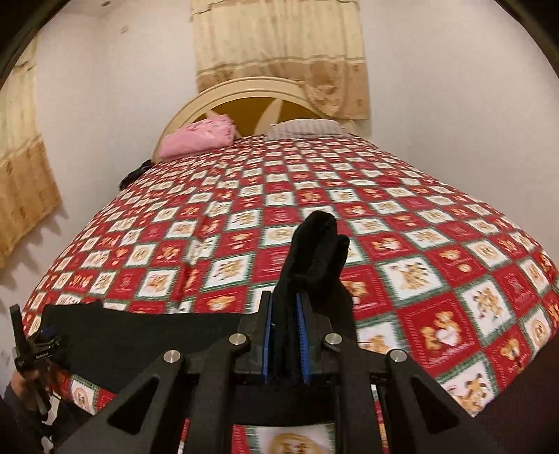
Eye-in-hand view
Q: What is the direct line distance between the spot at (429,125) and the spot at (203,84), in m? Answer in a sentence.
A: The distance of the spot at (429,125) from the spot at (203,84) is about 1.899 m.
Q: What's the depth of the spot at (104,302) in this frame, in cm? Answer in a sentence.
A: From the lens, the spot at (104,302) is about 32.9 cm away.
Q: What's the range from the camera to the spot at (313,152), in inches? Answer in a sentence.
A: The spot at (313,152) lies at roughly 40.4 in from the camera.
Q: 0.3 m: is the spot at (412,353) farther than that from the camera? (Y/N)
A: N.
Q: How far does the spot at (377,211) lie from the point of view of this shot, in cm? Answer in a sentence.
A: Seen from the camera, the spot at (377,211) lies at a depth of 48.8 cm.
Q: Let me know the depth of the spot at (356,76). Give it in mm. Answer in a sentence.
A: From the viewpoint of this photo, the spot at (356,76) is 1333 mm away.
